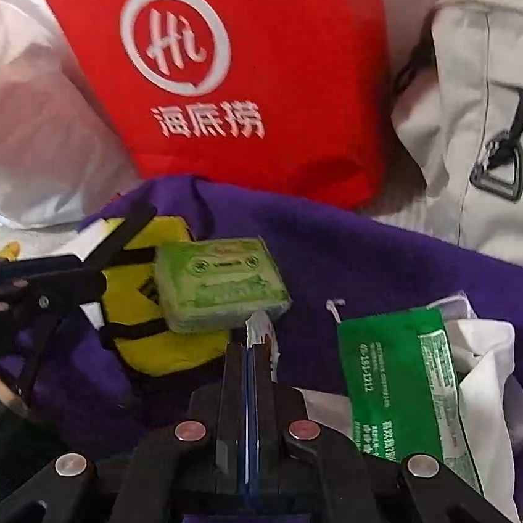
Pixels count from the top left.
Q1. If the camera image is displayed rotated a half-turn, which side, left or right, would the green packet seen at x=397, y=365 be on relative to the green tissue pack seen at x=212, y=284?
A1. left

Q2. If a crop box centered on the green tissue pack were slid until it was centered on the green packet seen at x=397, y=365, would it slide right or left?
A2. right

